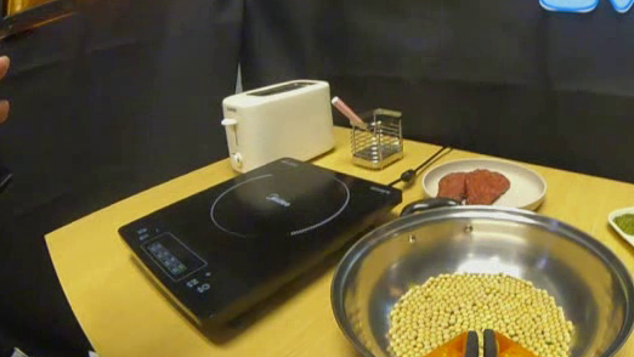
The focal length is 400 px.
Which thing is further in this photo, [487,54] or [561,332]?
[487,54]

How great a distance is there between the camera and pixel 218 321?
1.147ft

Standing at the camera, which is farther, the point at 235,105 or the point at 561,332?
the point at 235,105

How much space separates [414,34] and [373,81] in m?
0.17

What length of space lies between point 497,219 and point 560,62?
17.30 inches

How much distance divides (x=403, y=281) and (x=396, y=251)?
0.120 feet

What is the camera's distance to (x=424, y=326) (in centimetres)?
34.1

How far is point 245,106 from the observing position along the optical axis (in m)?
0.67

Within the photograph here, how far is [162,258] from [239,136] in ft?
1.07

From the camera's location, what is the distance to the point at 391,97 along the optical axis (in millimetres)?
919

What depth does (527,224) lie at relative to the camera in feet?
1.27

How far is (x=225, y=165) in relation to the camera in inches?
33.19

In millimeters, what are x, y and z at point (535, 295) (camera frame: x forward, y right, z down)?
(343, 217, 144)

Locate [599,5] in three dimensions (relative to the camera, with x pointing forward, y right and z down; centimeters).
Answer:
(50.3, 47.6, -37.4)

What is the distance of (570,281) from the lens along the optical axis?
32.8 centimetres

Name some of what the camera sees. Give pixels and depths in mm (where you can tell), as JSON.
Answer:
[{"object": "flat black induction cooktop", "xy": [256, 222], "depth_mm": 487}, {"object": "small wire basket", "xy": [377, 137]}, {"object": "white toaster", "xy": [278, 123], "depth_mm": 709}]

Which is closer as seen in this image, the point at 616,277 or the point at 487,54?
the point at 616,277

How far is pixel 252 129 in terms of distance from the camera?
26.58 inches
